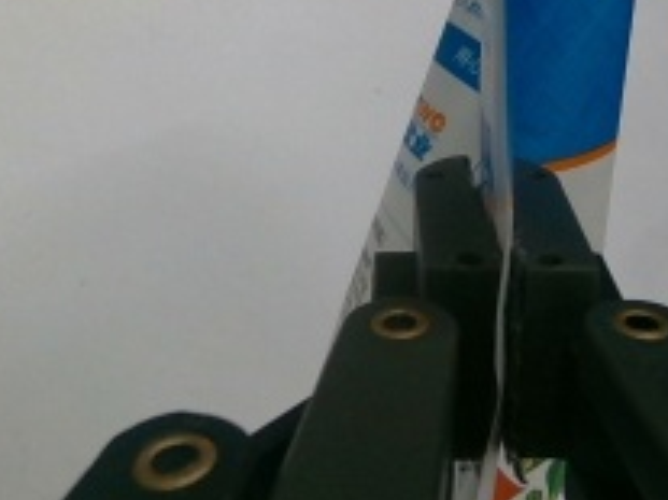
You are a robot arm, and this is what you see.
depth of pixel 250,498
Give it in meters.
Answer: 0.062 meters
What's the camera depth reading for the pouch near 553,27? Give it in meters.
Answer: 0.104 meters
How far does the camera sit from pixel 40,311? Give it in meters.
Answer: 0.224 meters
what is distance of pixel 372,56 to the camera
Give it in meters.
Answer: 0.351 meters
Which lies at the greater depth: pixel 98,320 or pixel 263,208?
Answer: pixel 263,208
